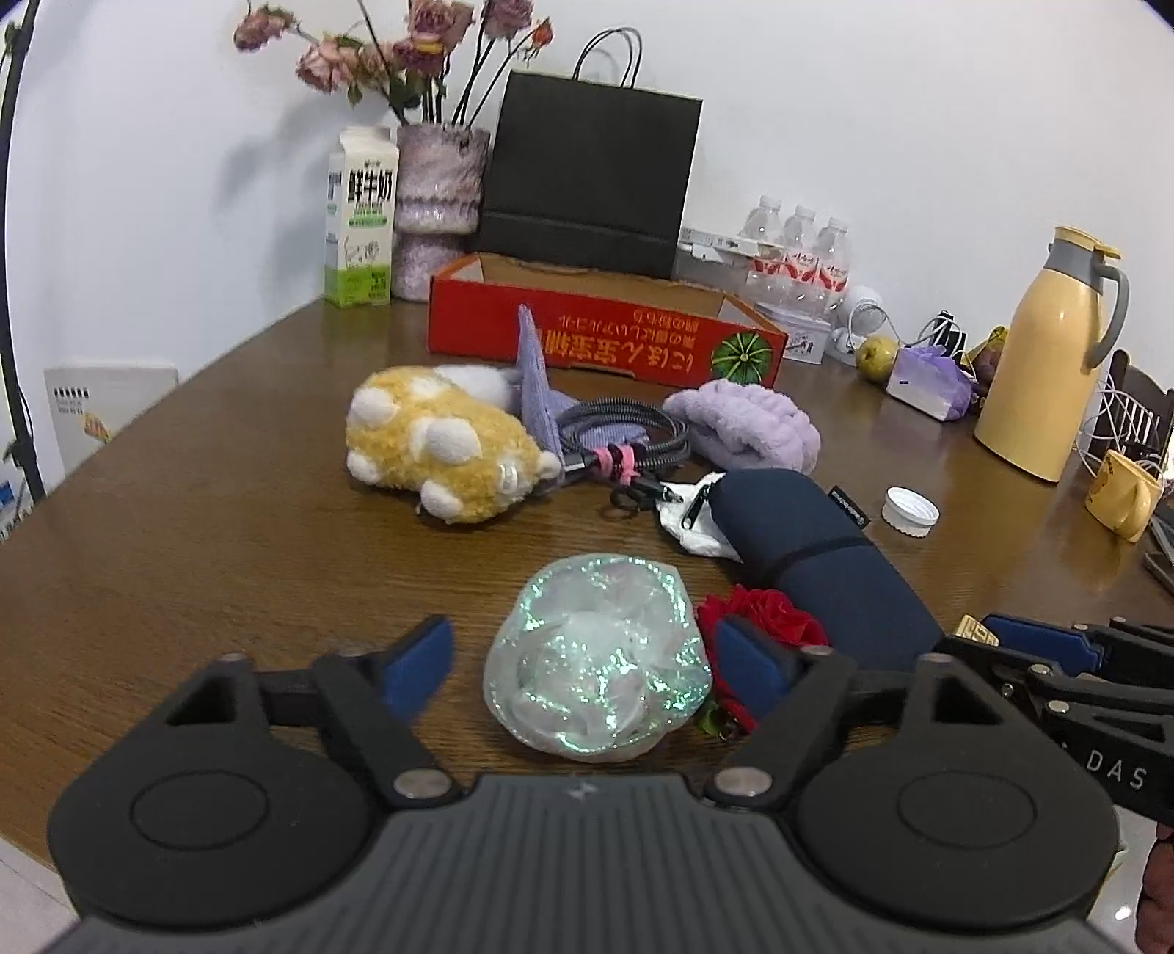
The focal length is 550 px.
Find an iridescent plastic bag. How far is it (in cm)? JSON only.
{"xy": [596, 664], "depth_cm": 13.1}
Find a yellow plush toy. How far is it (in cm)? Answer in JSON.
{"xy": [417, 432], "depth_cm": 23.2}
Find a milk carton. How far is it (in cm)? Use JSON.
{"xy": [365, 160], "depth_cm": 52.9}
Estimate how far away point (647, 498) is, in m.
0.29
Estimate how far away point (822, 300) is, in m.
0.76
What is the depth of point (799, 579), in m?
0.21
